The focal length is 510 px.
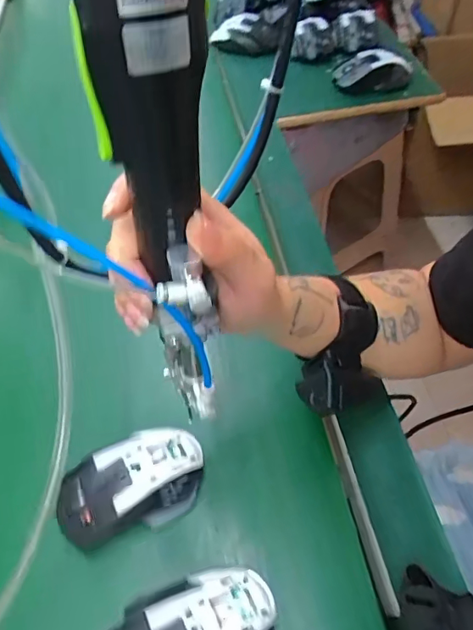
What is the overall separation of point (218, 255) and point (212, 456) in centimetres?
23.9

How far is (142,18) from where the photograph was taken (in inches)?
6.45

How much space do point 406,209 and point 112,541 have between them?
1.384 m

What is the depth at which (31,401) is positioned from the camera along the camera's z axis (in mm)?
593

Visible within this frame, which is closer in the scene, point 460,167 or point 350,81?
point 350,81

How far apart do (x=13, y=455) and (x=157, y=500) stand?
0.283 m

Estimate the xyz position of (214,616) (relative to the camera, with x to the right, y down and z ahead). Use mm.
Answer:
(-14, 192, 322)

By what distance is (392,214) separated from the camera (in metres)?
1.456

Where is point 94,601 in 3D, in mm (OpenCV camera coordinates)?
(-103, 209, 369)

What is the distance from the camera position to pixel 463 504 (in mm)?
497

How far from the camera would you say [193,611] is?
0.323 metres

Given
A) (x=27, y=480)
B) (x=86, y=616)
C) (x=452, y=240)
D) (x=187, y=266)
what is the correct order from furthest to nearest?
(x=452, y=240) > (x=27, y=480) > (x=86, y=616) > (x=187, y=266)

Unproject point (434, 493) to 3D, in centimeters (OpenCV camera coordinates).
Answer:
(20.9, 18.9, 53.4)

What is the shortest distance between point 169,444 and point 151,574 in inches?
3.79

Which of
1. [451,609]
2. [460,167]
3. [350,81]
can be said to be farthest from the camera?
[460,167]

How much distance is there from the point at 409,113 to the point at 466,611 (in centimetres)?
67.6

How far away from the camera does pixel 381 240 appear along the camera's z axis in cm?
147.3

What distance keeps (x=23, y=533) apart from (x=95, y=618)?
25.0cm

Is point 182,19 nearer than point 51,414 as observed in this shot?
Yes

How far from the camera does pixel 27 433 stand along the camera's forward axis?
1.942 ft

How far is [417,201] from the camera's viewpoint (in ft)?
4.969

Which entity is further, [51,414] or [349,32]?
[349,32]

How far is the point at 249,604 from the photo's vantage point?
34.1 centimetres
